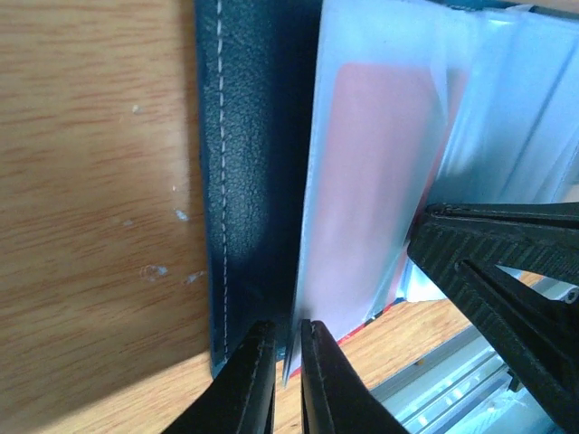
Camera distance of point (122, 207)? roughly 6.8 centimetres
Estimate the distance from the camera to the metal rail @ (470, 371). roughly 23.7 centimetres
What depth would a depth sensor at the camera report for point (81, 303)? roughly 7.2 centimetres
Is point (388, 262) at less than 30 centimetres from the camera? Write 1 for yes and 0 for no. 1
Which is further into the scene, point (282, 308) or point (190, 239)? point (282, 308)
